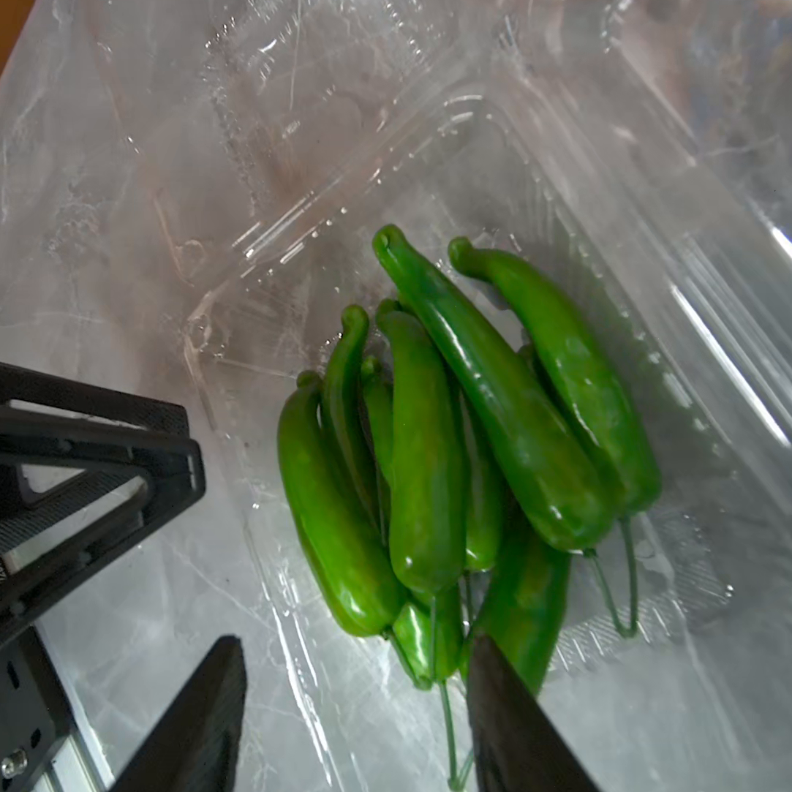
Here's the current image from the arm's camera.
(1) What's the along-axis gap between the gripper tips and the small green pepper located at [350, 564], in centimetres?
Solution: approximately 4.3 centimetres
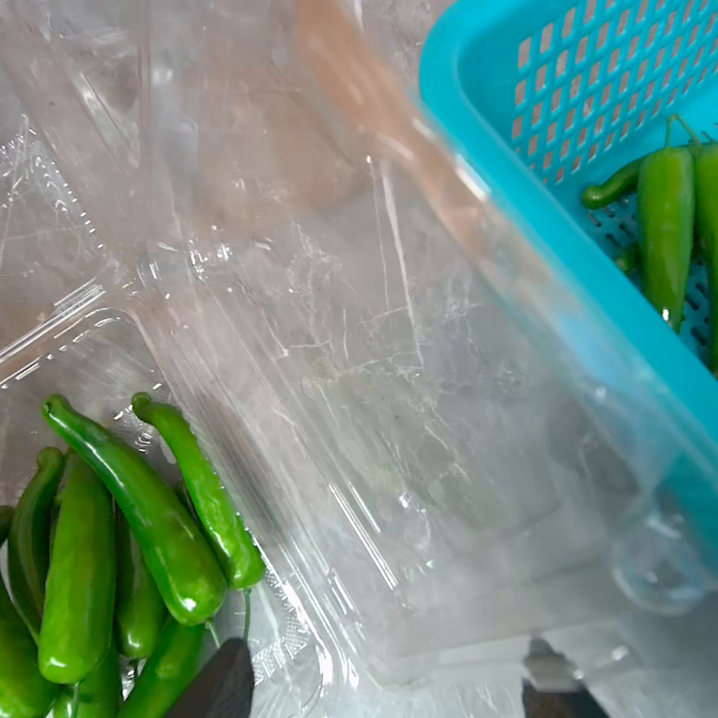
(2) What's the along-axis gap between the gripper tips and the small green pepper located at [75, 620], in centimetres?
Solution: approximately 5.2 centimetres
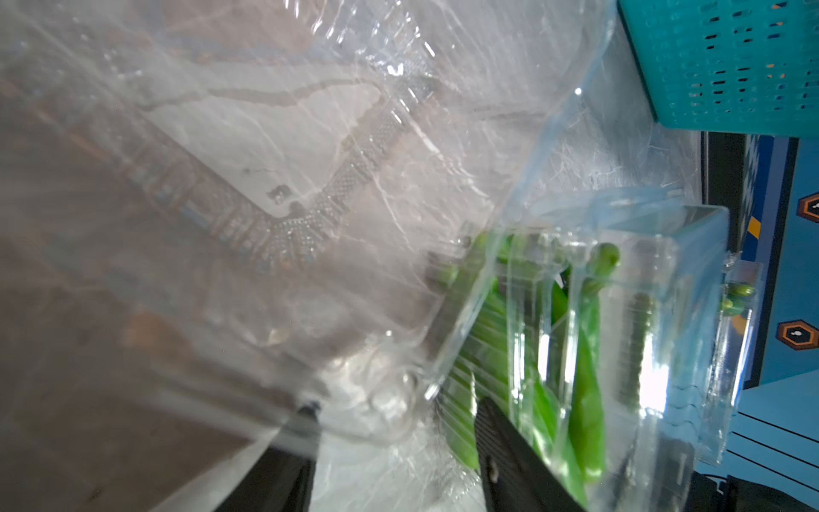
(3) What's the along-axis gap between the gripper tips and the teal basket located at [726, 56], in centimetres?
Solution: approximately 16.7 centimetres
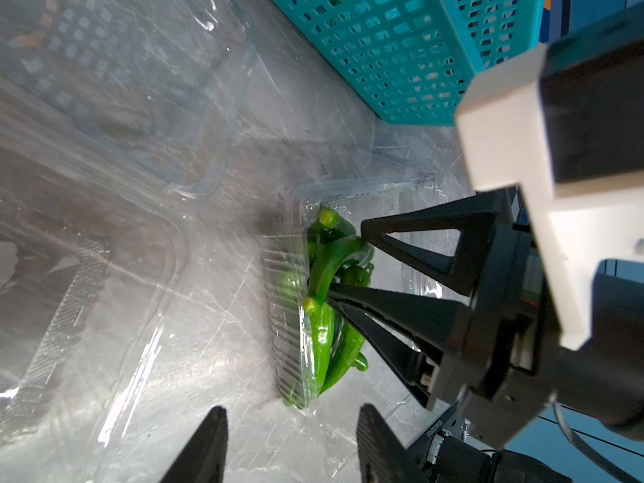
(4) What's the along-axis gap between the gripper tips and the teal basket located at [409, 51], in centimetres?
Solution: approximately 15.3 centimetres
